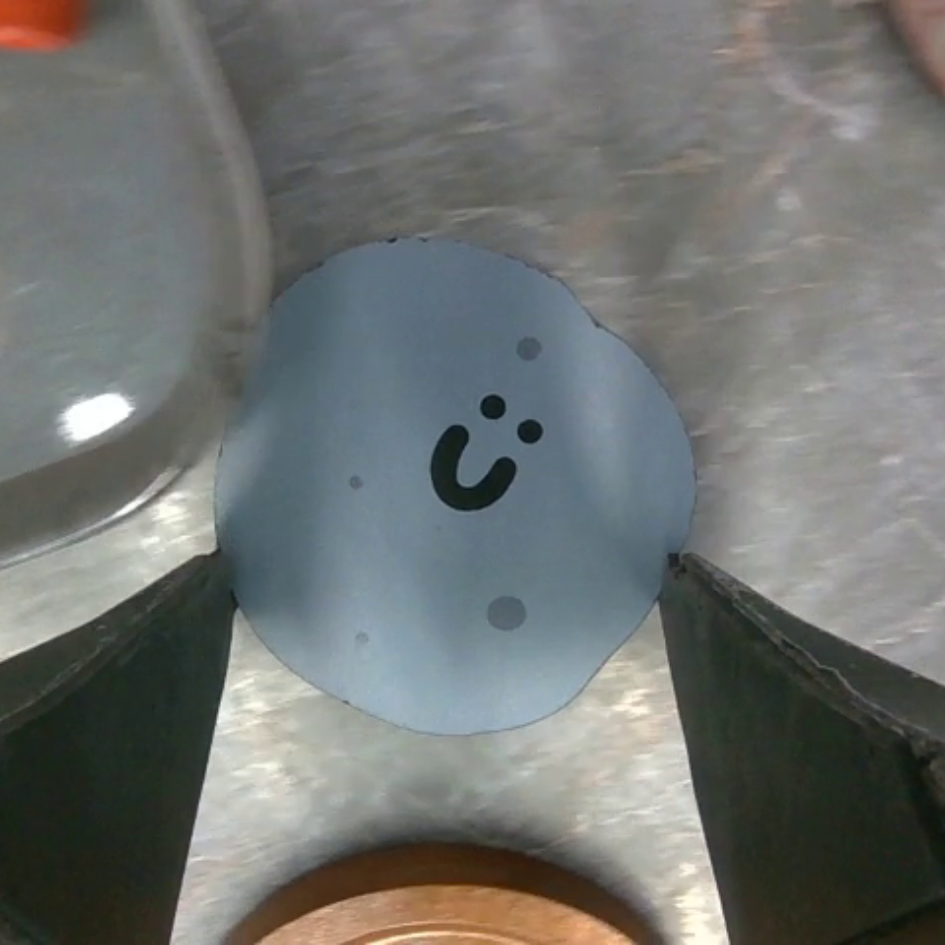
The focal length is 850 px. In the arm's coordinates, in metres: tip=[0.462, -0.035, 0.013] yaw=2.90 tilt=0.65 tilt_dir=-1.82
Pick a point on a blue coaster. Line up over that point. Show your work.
Blue coaster: pixel (451, 512)
Going straight down, the gripper lands at: (445, 570)
Gap right in the picture ≈ 0.001 m
Gap up in the picture ≈ 0.011 m
Picture right, in the arm's axes = (cos(yaw), sin(yaw)) = (cos(2.90), sin(2.90)) = (-0.971, 0.239)
Picture up, in the arm's axes = (-sin(yaw), cos(yaw)) = (-0.239, -0.971)
Move = gap right * picture right + gap up * picture up = 0.001 * (-0.971, 0.239) + 0.011 * (-0.239, -0.971) = (-0.004, -0.010) m
Goal = tip + move = (0.462, -0.035) + (-0.004, -0.010) = (0.458, -0.045) m
Distance to move = sqrt((-0.004)^2 + (-0.010)^2) = 0.011 m
Lined up before moving (within 0.02 m)? 0.011 < 0.02, so yes
